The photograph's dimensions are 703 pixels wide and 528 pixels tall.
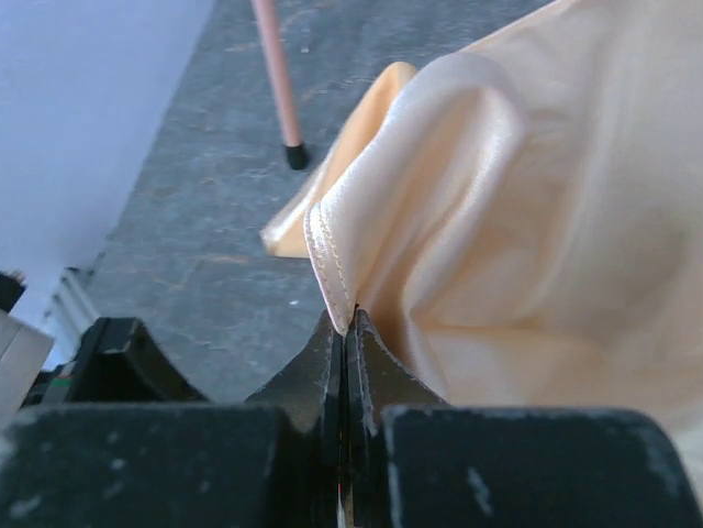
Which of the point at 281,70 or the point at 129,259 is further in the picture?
the point at 129,259

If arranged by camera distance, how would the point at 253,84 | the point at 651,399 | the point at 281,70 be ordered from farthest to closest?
the point at 253,84
the point at 281,70
the point at 651,399

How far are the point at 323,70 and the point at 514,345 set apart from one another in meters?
0.319

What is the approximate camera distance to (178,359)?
473 mm

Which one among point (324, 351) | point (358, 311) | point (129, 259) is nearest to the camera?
point (324, 351)

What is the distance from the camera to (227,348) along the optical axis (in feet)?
1.416

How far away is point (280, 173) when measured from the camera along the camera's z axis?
445mm

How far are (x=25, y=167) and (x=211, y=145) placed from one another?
0.903ft

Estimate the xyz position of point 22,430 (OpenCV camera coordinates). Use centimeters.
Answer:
(-2.3, 1.2, 3.3)

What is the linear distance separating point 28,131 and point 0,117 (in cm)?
3.1

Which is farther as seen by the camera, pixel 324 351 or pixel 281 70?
pixel 281 70

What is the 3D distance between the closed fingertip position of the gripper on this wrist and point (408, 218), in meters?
0.038

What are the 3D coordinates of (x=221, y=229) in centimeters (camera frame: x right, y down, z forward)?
(-13.3, -3.5, 48.3)

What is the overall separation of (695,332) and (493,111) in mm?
157

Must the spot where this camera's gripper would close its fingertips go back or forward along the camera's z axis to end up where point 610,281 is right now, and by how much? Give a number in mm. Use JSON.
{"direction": "forward", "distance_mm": 99}

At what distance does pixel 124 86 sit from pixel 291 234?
41.7 cm

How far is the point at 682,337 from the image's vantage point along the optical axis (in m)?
0.224

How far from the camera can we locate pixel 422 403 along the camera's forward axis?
0.256 feet

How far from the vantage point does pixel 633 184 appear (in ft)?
0.830

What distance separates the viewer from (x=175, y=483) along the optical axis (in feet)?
0.101

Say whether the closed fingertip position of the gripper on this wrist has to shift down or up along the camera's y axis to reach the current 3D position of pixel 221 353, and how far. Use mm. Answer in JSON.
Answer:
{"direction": "down", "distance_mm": 65}

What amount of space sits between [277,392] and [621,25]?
30.3cm

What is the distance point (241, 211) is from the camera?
470 millimetres

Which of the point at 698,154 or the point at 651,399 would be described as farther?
the point at 698,154

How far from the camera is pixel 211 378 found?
435 millimetres

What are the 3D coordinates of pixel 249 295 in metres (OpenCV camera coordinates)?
(-0.092, 0.028, 0.431)

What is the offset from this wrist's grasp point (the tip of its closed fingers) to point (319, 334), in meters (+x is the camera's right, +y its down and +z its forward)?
(-0.006, 0.000, -0.032)
